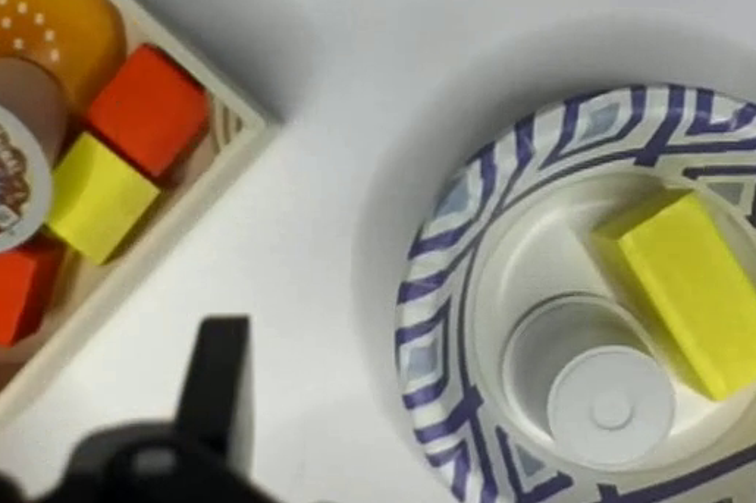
Someone wants to drag the small white cylinder to the patterned plate at pixel (433, 348). Do they drag it right or left in the picture?

Left

Toward the yellow block at pixel (702, 298), does the small white cylinder need to move up or down in the image?

Up

Is the yellow block at pixel (702, 298) too broad to fit between fingers with a 1 cm opening?

Yes

To end up at the patterned plate at pixel (433, 348), should the yellow block at pixel (702, 298) be nudged left or right?

Left

